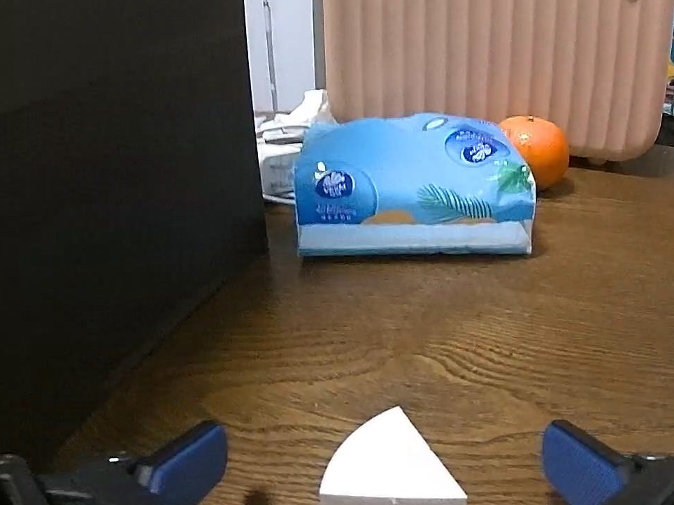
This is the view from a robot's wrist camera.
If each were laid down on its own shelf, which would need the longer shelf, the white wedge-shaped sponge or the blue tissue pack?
the blue tissue pack
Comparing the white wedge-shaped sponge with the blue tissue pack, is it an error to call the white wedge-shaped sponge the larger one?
yes
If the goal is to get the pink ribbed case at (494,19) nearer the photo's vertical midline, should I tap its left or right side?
right
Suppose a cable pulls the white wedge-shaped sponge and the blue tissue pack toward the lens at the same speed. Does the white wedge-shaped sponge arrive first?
yes
